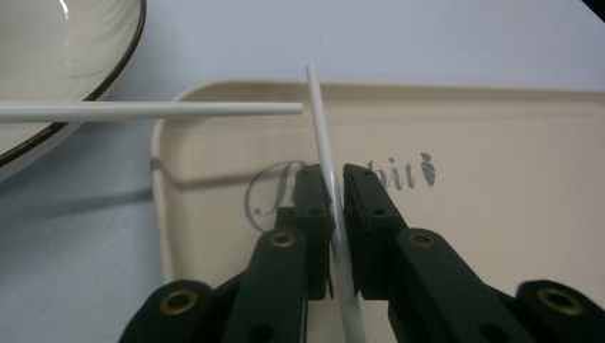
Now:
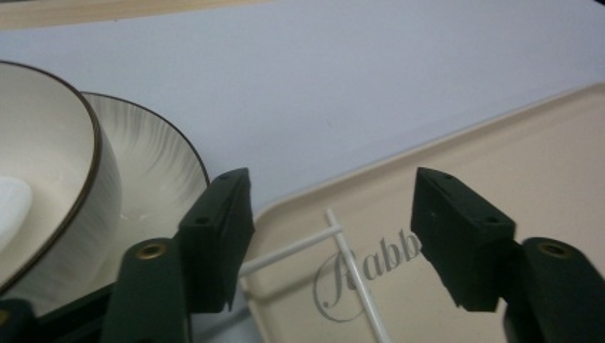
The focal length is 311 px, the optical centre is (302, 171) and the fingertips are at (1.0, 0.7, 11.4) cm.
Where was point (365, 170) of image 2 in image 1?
[349, 85]
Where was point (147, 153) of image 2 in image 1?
out of view
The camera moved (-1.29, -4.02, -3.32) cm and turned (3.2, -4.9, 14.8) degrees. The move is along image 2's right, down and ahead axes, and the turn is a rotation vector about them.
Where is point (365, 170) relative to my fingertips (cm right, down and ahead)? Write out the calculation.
Match in image 1: (349, 85)
Lens distortion: small
With the camera's turn undone = (349, 85) rotated by (-3.2, 4.9, -14.8) degrees = (354, 90)
Parallax in y = 90 − 170 = -80 px
Pixels from centre = 90 − 171 = -81 px
Depth = (focal length × move down − pixels from centre × move ahead) / parallax = (311 × (-4.02) − (-81) × (-3.32)) / (-80) = (-1250.22 − 268.92) / (-80) = -1519.14 / (-80) = 19.0 cm
Right of the camera = (x − centre x) × depth / focal length = (365 − 302) × 19.0 / 311 = 3.8 cm
Down from the camera = (y − centre y) × depth / focal length = (170 − 171) × 19.0 / 311 = -0.1 cm
From the fingertips = (right, down, depth) − fingertips = (3.8, -0.1, 19.0) − (1.0, 0.7, 11.4) = (2.8, -0.8, 7.6) cm
Is that point where the fingertips would close? no
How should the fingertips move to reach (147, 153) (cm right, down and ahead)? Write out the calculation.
Match in image 1: out of view, so can't triangulate
Depth by eye ≈ 17.7 cm
Right of the camera = (x − centre x) × depth / focal length = (147 − 302) × 17.7 / 311 = -8.8 cm
Down from the camera = (y − centre y) × depth / focal length = (153 − 171) × 17.7 / 311 = -1.0 cm
From the fingertips = (right, down, depth) − fingertips = (-8.8, -1.0, 17.7) − (1.0, 0.7, 11.4) = (-9.8, -1.7, 6.3) cm
Is that point where the fingertips would close? no
